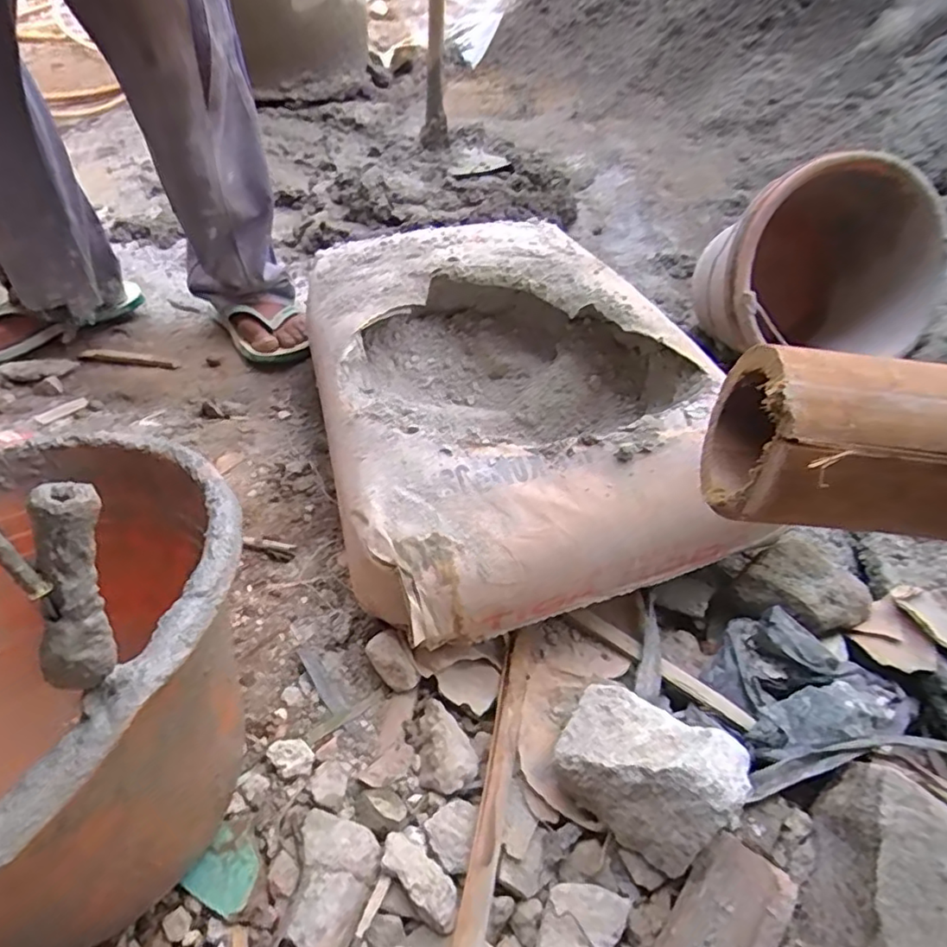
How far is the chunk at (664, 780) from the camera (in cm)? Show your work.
Edge pixels: (573, 710), (737, 819)
True size ≈ 13.5 cm
Size in pixels = √((737 − 573)² + (819 − 710)²) = 197 px
Focal length ≈ 600 px
Distance = focal length × true size ÷ size in pixels = 600 × 13.5 ÷ 197 = 41.1 cm
